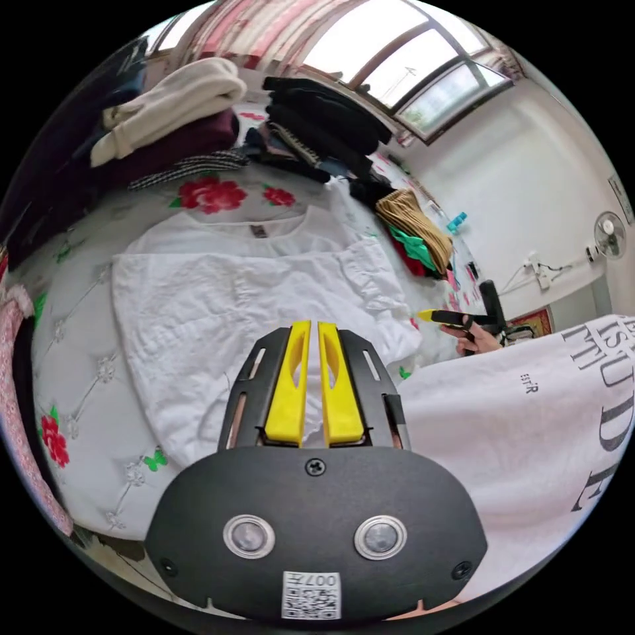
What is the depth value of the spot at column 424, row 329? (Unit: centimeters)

Around 48.7 cm

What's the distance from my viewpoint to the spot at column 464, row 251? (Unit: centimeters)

Around 130.1 cm

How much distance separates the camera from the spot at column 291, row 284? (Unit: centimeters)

Around 32.2 cm

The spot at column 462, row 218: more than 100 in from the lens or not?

No

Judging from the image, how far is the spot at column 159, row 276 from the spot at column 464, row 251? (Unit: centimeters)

Around 196.2 cm

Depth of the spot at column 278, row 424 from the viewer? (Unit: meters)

Around 0.063 m

